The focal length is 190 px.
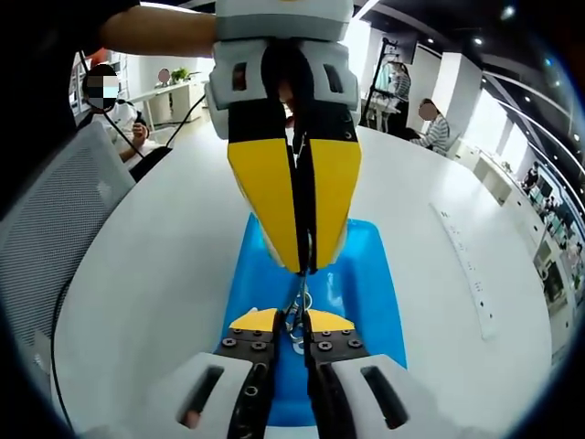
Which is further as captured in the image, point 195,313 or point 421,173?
point 421,173

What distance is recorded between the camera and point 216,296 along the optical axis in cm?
16.2

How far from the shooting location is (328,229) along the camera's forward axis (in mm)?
67

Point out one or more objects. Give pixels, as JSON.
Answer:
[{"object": "thin tweezers", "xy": [299, 315]}]

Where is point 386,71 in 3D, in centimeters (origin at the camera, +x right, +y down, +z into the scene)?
(83.6, -137.6, 119.5)

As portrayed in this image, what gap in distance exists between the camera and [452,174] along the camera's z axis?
51.0cm

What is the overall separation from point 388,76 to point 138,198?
1.96 metres

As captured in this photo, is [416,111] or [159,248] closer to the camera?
[159,248]

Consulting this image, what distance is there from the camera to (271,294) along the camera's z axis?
0.17 metres

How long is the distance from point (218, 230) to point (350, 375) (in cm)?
20.5

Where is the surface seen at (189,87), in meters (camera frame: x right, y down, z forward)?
(-1.691, -2.212, 2.215)

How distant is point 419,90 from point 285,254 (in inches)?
175.88

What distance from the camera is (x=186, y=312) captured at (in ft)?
0.47

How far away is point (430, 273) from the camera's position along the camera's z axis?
0.21 metres

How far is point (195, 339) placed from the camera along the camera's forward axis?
12.9 cm

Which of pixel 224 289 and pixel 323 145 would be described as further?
pixel 224 289

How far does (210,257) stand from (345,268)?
0.473ft

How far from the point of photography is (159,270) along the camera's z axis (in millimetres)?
167
